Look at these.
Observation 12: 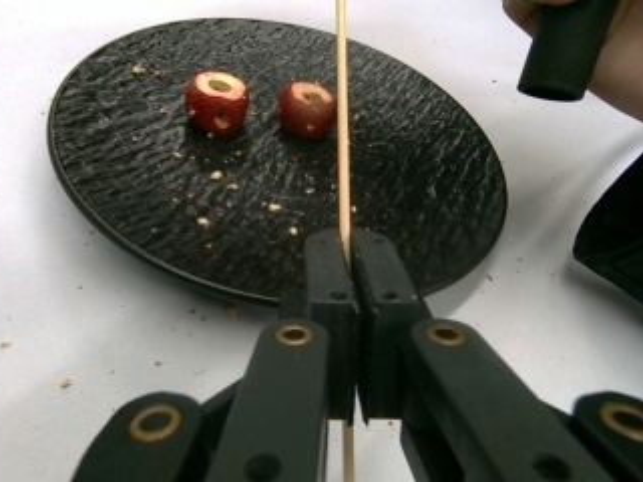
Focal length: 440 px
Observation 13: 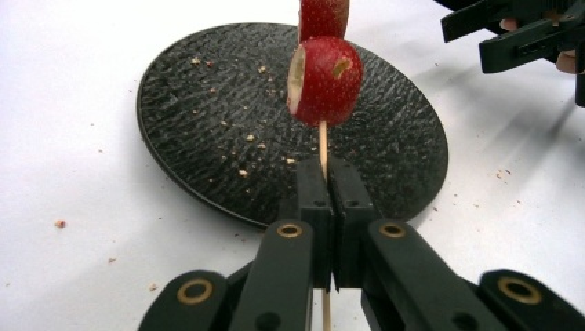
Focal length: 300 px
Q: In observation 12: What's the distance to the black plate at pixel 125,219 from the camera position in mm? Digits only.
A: 147
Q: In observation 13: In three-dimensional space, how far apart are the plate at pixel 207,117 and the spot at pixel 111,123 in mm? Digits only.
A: 61
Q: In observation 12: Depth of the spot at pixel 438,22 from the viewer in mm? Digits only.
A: 399
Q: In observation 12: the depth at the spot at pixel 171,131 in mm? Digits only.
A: 199
